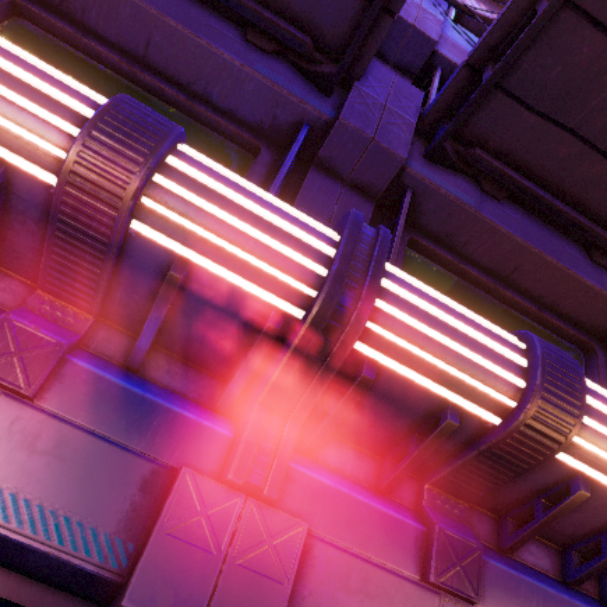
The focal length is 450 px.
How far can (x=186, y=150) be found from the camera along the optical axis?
2.76m

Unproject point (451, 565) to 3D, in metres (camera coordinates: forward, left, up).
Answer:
(3.00, -0.99, -1.78)

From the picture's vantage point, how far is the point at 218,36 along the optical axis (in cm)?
495

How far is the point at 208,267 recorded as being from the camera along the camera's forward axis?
2.67 metres

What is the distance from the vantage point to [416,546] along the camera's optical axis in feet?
10.0

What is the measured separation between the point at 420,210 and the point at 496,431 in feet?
10.4

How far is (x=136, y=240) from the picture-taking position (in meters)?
2.65

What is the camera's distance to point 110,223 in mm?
2499

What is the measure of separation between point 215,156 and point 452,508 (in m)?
4.20

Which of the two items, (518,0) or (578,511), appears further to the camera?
(518,0)

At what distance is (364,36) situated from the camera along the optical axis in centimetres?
516

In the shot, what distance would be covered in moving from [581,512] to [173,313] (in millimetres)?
3425

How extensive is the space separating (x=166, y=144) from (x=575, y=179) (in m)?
5.13

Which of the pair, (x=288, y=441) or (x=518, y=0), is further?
(x=518, y=0)

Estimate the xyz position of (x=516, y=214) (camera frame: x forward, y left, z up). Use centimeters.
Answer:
(585, -260, 108)

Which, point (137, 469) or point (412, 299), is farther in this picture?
point (412, 299)

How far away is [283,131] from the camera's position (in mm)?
5238

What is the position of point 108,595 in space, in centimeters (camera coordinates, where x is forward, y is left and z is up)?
(236, 112, -167)

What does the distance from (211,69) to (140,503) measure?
4451mm

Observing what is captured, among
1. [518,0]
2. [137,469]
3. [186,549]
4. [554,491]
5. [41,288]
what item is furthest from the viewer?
[518,0]

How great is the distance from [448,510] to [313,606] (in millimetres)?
1354

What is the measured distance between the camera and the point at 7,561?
2.32 metres

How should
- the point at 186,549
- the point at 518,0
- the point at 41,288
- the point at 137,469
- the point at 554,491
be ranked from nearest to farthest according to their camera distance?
the point at 186,549 < the point at 137,469 < the point at 41,288 < the point at 554,491 < the point at 518,0
